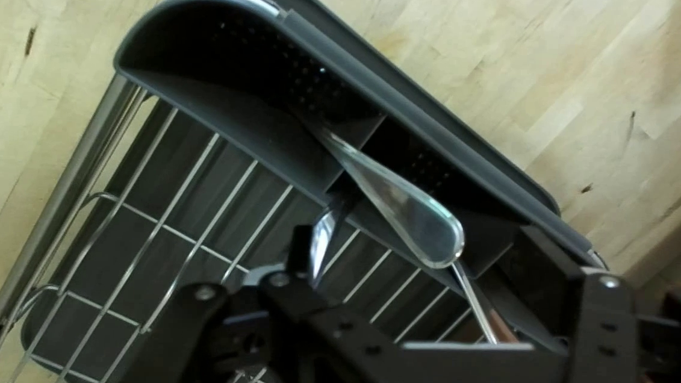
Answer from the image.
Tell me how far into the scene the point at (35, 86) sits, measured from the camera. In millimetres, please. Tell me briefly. Around 322 millimeters.
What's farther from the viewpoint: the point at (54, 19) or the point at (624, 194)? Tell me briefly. Probably the point at (624, 194).
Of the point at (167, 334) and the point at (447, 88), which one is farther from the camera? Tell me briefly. Farther: the point at (447, 88)
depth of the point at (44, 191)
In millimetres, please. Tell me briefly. About 353 millimeters from the camera.
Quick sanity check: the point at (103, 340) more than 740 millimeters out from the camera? No
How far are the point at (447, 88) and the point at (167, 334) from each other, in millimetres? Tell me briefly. Straight line: 303 millimeters.
